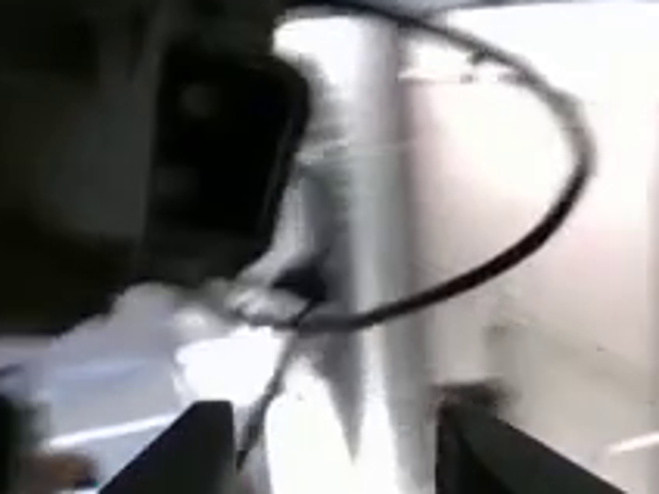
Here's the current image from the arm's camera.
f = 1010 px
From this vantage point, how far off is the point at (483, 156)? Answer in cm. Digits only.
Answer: 394.1
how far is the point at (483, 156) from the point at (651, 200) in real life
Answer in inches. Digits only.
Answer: 37.8
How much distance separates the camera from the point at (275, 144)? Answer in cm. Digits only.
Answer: 21.7
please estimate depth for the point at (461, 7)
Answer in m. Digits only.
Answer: 2.605
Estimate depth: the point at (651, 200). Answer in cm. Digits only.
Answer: 307.7
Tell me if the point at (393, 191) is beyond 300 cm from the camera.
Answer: Yes.
